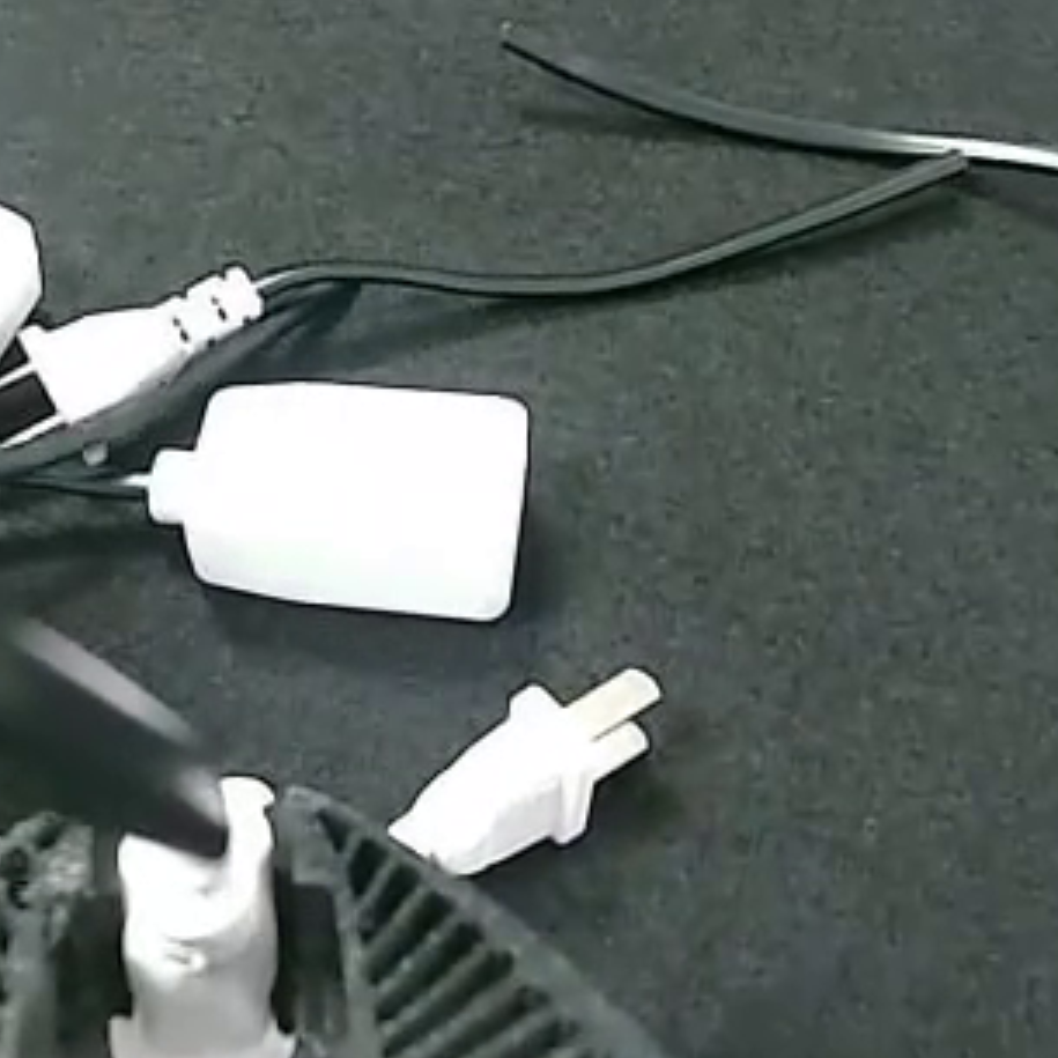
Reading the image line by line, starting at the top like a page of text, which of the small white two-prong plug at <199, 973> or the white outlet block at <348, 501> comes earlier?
the white outlet block
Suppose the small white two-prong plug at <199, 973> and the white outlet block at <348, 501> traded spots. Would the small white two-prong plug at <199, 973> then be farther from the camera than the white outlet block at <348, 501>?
yes
